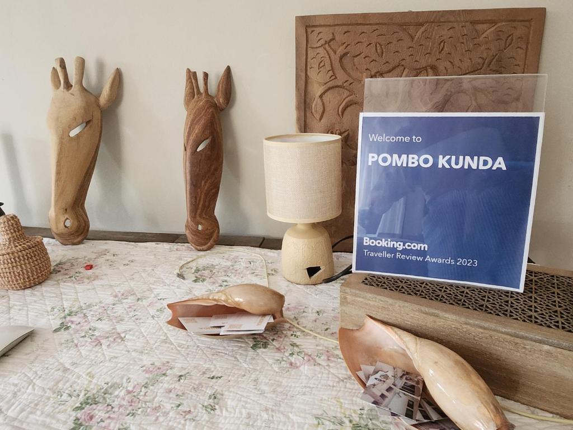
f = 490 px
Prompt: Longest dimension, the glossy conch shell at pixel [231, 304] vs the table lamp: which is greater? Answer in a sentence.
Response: The larger object between the glossy conch shell at pixel [231, 304] and the table lamp turns out to be the table lamp.

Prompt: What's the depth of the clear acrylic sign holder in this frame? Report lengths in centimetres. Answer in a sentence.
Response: From the look of it, the clear acrylic sign holder is 65.5cm from the camera.

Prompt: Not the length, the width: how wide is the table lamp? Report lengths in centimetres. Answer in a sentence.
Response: The table lamp is roughly 12.5cm across.

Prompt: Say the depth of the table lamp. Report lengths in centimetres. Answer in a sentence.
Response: From the lens, the table lamp is about 80.9cm away.

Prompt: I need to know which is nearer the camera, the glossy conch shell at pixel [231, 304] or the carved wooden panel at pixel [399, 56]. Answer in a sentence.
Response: Of the glossy conch shell at pixel [231, 304] and the carved wooden panel at pixel [399, 56], nearest the camera position is the glossy conch shell.

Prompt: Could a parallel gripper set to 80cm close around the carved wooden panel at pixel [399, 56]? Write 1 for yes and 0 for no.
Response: 1

